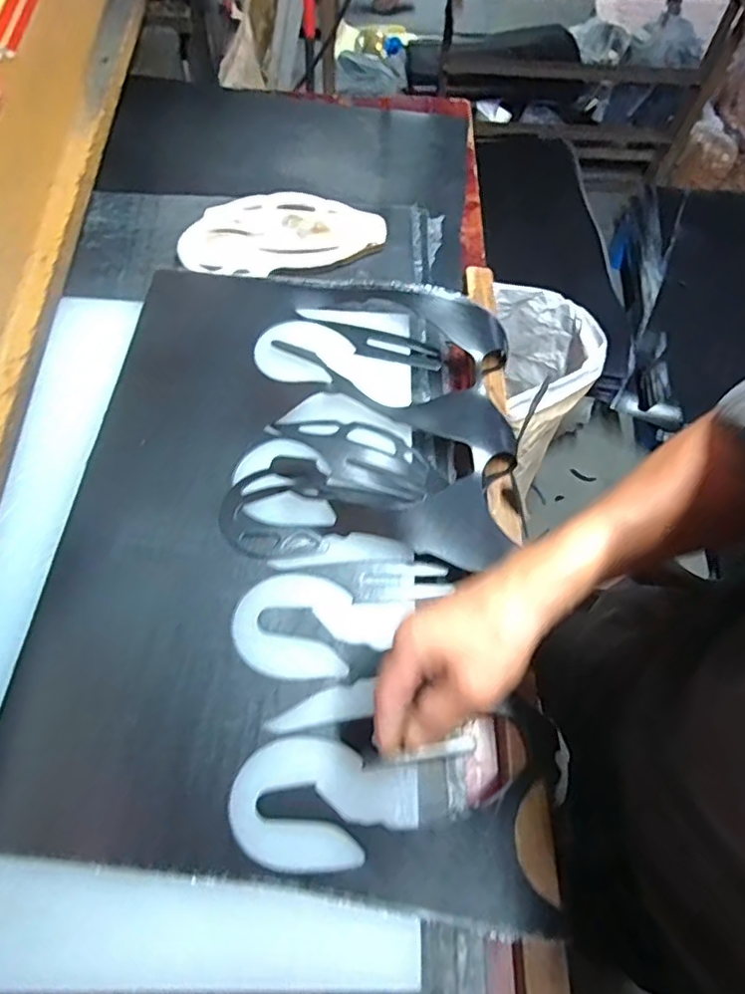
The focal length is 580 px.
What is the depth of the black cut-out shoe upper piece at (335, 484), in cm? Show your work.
Edge pixels: (223, 502), (426, 494)
True size: about 19.4 cm
Size in pixels = sqrt((426 - 223)^2 + (502 - 494)^2) = 203 px
Distance = focal length * true size / size in pixels = 580 * 19.4 / 203 = 55.4 cm
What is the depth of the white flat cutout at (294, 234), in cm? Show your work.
Edge pixels: (175, 248), (386, 221)
True size: about 25.6 cm
Size in pixels = sqrt((386 - 175)^2 + (248 - 221)^2) = 213 px
Distance = focal length * true size / size in pixels = 580 * 25.6 / 213 = 69.7 cm
